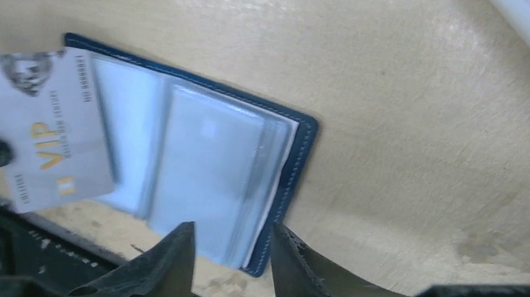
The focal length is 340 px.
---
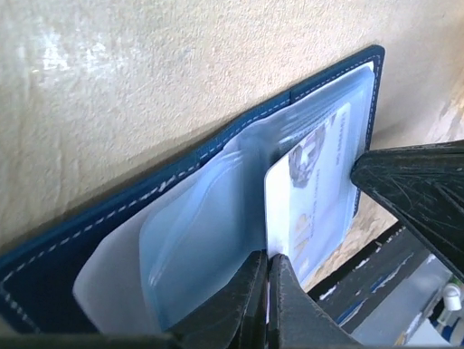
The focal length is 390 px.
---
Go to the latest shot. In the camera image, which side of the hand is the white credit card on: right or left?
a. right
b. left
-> a
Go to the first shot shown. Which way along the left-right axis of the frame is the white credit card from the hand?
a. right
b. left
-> b
